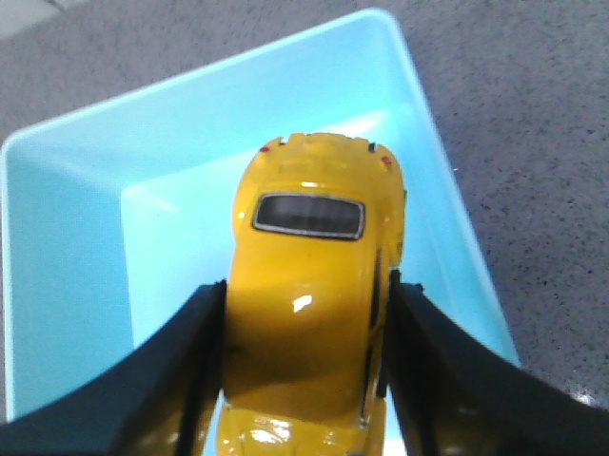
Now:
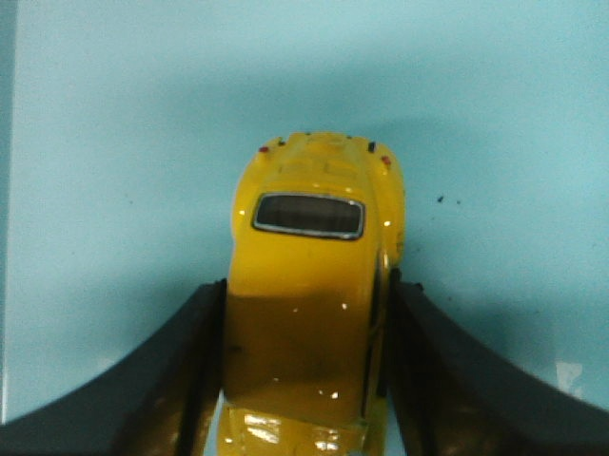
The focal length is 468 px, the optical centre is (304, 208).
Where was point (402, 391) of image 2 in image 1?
on the gripper
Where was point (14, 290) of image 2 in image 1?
hidden
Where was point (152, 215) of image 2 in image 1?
hidden
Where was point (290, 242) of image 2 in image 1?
moved
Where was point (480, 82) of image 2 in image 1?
hidden
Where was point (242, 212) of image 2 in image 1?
moved
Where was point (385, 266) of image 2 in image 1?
on the gripper
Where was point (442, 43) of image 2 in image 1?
hidden
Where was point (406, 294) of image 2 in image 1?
on the gripper
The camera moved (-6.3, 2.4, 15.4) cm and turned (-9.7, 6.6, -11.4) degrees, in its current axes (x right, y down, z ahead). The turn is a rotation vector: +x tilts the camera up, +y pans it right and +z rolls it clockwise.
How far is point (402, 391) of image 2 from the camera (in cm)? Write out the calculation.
Match in image 1: it moves with the camera, so can't triangulate
Depth by eye ≈ 10.3 cm
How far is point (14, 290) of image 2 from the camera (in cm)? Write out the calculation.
Match in image 1: hidden, so can't triangulate
Depth by eye ≈ 16.8 cm
